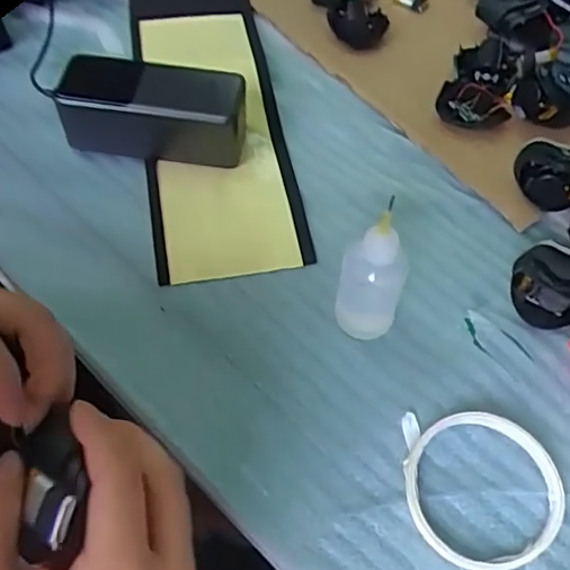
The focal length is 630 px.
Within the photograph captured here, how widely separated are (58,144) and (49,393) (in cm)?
28.7

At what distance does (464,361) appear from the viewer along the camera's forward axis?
393 mm

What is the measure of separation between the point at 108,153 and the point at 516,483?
0.37 meters

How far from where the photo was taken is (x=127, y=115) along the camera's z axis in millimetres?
461

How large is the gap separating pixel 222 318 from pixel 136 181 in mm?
136

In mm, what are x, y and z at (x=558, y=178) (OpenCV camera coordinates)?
(196, -76, 451)

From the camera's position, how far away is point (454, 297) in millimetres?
423

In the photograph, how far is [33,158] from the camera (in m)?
0.50

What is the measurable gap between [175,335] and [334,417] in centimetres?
11.8

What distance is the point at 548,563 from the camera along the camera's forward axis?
332 millimetres

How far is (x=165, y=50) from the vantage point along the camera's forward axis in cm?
61.5

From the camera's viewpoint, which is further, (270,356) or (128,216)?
(128,216)

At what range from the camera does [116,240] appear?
451mm

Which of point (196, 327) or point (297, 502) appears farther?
point (196, 327)

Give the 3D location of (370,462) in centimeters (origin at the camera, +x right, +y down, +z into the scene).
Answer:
(4.9, 10.3, 36.4)

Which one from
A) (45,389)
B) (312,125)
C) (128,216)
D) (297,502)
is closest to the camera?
(45,389)

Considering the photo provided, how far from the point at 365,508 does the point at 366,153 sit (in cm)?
28.0

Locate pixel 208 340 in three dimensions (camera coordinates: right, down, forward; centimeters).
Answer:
(-4.9, 3.6, 41.1)

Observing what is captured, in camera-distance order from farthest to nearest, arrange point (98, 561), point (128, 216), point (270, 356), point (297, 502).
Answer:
point (128, 216), point (270, 356), point (297, 502), point (98, 561)

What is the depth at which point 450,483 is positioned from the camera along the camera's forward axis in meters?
0.36

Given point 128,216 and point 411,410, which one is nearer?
point 411,410

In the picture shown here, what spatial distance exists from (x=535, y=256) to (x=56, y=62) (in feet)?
1.42

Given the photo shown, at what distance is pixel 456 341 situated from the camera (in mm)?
404
